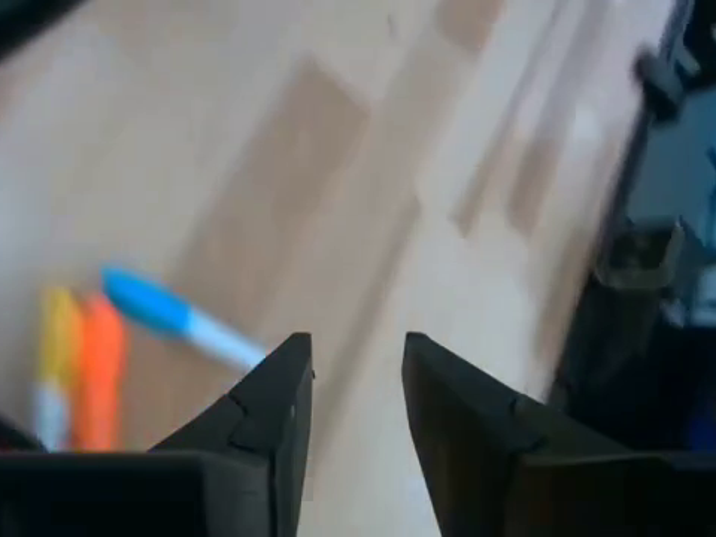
[request] Based on this photo, what's the distance between the surface at 170,422 and the surface at 661,106? Use cm. No need to be exact. Digits only.
[reply] 41
[request] Which is the closer of the two, the surface at 449,482 or the surface at 372,145?
[reply] surface at 449,482
[request] The surface at 278,161 or the surface at 170,422: which one is farther away from the camera?
[reply] surface at 278,161
